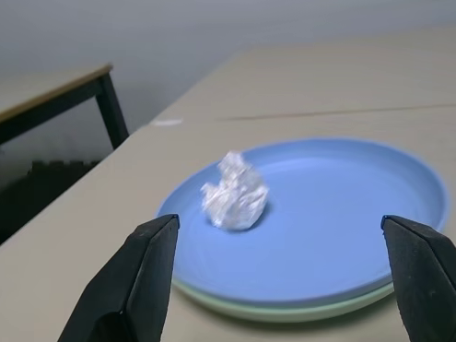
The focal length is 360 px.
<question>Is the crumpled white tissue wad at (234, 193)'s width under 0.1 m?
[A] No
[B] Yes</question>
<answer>B</answer>
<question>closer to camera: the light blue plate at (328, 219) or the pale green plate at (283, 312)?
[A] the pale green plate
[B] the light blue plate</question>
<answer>A</answer>
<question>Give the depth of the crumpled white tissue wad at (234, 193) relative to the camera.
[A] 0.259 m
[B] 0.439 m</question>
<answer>A</answer>
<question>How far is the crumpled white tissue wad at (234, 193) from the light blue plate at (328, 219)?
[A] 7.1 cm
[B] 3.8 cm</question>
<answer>A</answer>
